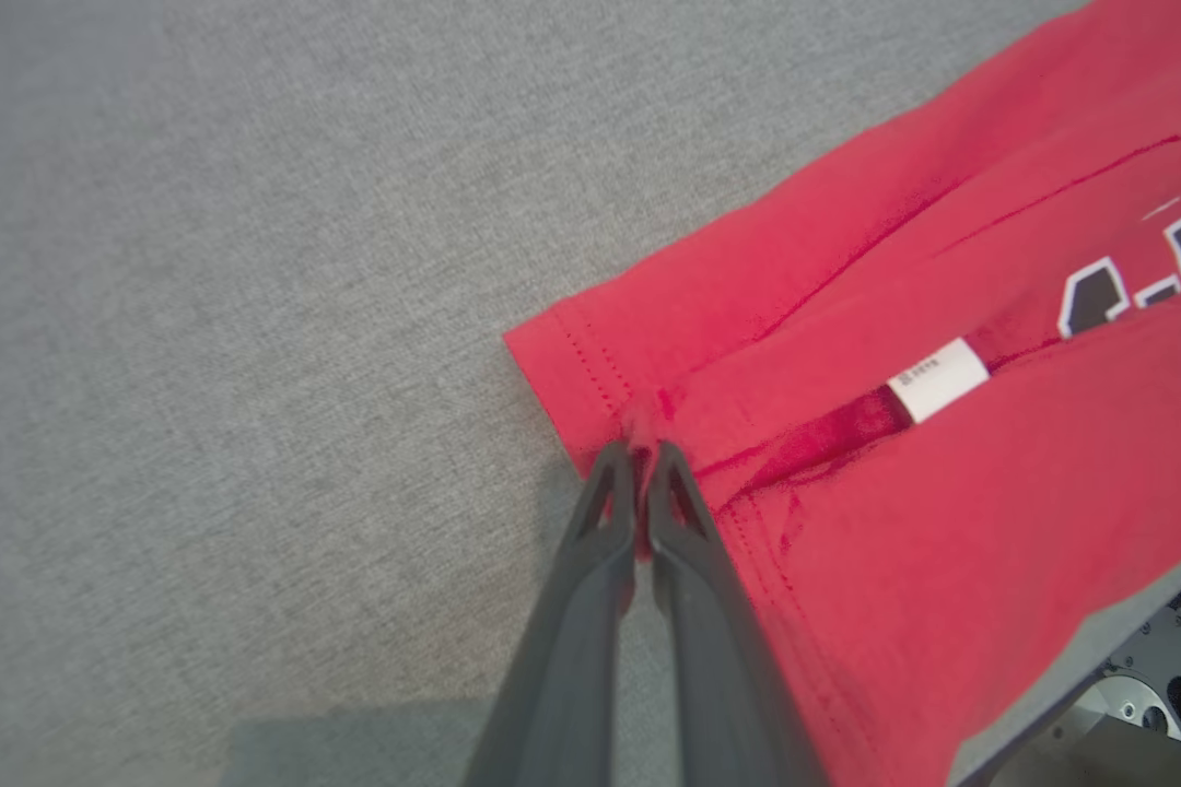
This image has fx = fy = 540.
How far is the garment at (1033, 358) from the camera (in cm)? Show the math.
Actual size ~ 14.4 cm
Opposite edges: (897, 118), (1157, 575)
Size in the image = sqrt((1157 - 897)**2 + (575 - 118)**2) = 526 px
Depth = focal length * actual size / size in the image = 540 * 14.4 / 526 = 14.8 cm
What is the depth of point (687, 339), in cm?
12.4
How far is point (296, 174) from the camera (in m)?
0.130
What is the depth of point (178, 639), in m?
0.114
